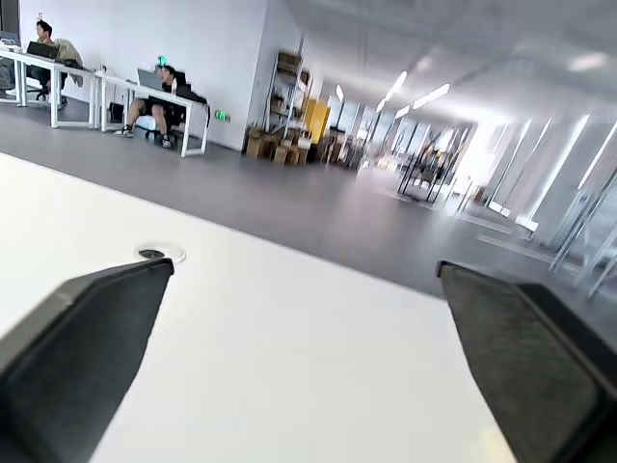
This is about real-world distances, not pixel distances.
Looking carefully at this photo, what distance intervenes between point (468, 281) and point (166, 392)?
0.670 ft

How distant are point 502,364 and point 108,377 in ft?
0.303

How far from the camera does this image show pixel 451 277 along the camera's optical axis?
0.092 metres

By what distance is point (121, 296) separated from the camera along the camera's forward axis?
0.073 metres

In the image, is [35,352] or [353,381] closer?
[35,352]

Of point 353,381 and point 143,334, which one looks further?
point 353,381

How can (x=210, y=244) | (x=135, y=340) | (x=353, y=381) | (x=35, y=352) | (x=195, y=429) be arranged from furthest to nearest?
(x=210, y=244) → (x=353, y=381) → (x=195, y=429) → (x=135, y=340) → (x=35, y=352)

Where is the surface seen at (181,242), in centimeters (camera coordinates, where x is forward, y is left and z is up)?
(39.6, 17.1, 0.7)

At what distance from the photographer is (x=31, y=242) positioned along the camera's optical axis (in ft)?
1.014

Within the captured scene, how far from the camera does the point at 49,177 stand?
1.547 ft

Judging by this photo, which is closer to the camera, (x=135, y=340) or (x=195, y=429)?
(x=135, y=340)

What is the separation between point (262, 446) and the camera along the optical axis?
0.186 m

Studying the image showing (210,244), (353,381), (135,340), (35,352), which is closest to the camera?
(35,352)

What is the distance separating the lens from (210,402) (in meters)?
0.203

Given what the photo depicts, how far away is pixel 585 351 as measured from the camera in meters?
0.050

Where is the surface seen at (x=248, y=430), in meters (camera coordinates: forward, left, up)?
(0.193, 0.039, -0.120)

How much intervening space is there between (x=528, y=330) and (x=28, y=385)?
3.69 inches

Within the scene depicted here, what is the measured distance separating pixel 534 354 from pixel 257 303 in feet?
0.931

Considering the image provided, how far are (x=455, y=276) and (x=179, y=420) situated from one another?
18.8 cm

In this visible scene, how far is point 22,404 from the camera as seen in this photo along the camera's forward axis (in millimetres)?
48

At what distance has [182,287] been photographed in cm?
30.9

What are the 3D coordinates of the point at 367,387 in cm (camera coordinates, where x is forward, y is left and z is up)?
(25.5, -5.2, -12.1)

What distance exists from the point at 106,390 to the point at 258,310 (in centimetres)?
24.4
